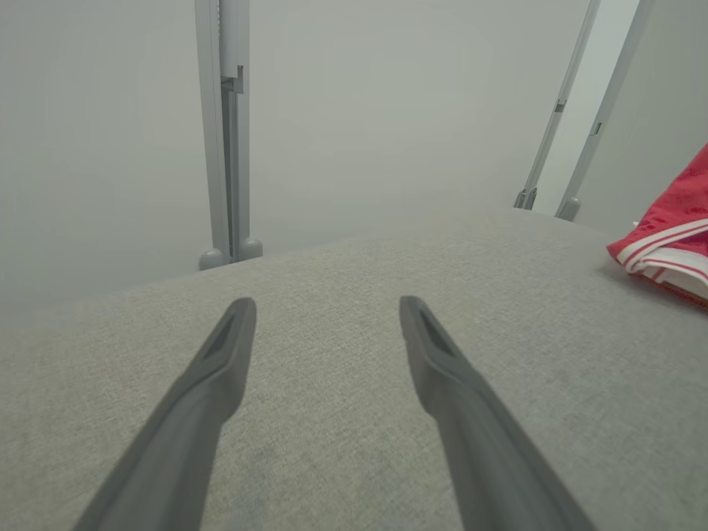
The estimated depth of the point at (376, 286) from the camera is 27.8 cm.
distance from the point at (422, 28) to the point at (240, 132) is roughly 39.1 cm
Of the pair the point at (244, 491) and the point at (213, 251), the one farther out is the point at (213, 251).
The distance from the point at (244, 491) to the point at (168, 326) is 12.1 cm.
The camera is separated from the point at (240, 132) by 53.4 cm.
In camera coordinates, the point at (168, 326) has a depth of 21.2 cm.
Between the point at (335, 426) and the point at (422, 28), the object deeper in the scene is the point at (422, 28).
